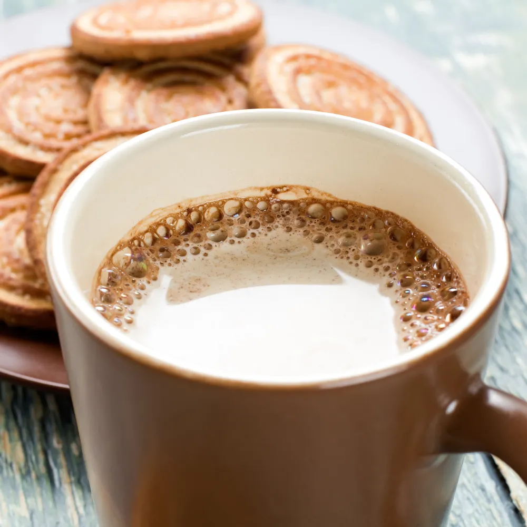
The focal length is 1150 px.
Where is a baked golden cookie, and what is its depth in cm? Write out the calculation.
Location: (331, 89)
Edges: (254, 65), (423, 119)
Apparent span = √((423 - 254)² + (119 - 65)²) = 177 px
Physical span ≈ 5.4 cm
Depth = focal length × physical span / apparent span = 1150 × 5.4 / 177 = 35.1 cm
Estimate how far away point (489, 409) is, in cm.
18.1
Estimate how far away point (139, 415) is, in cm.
18.0
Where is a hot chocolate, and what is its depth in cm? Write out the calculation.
Location: (277, 286)
Edges: (95, 283), (467, 291)
Apparent span = √((467 - 95)² + (291 - 283)²) = 372 px
Physical span ≈ 7.1 cm
Depth = focal length × physical span / apparent span = 1150 × 7.1 / 372 = 21.9 cm
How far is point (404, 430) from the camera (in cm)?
18.1
